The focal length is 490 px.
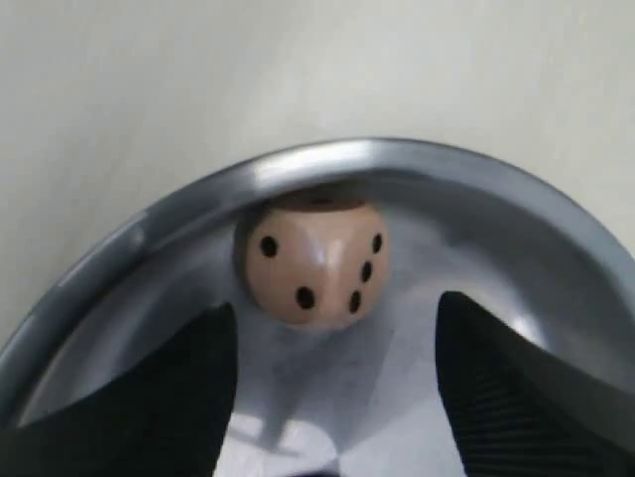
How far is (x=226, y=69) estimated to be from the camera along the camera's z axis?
0.468 feet

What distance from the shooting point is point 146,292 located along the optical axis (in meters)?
0.131

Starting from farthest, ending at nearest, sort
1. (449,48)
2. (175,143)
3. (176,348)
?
(449,48)
(175,143)
(176,348)

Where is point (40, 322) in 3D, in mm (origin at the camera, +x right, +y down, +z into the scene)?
(-54, 20, 97)

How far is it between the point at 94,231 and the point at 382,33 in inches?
4.08

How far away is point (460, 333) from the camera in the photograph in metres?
0.100

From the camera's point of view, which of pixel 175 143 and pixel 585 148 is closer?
pixel 175 143

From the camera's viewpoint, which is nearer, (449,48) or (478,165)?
(478,165)

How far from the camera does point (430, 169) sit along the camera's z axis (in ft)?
0.395

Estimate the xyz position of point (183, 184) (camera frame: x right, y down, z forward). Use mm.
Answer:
(-38, -10, 140)

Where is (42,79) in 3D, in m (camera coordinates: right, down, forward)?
(-0.073, -0.037, 0.131)

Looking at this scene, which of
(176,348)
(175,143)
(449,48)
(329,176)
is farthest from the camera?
(449,48)

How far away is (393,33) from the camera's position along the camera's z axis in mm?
155

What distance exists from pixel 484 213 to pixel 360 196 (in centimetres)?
3.4

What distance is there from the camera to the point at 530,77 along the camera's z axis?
0.168 m

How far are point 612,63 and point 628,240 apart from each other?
6.4 cm

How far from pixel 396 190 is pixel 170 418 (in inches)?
3.26

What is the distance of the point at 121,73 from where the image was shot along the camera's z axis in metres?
0.136

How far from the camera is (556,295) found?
144 mm

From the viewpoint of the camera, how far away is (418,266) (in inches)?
6.04

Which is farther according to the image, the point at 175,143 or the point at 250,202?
the point at 175,143

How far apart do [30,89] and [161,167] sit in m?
0.038

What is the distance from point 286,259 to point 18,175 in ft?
0.244
